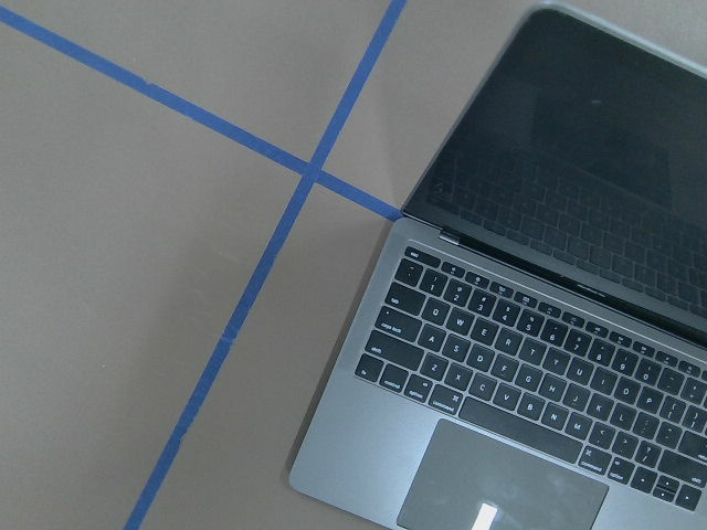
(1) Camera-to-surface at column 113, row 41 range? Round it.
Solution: 15 in
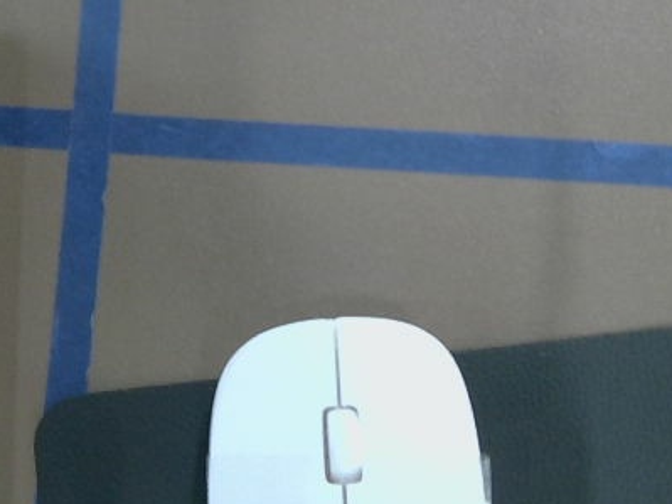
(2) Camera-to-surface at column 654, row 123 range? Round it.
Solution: 7 in
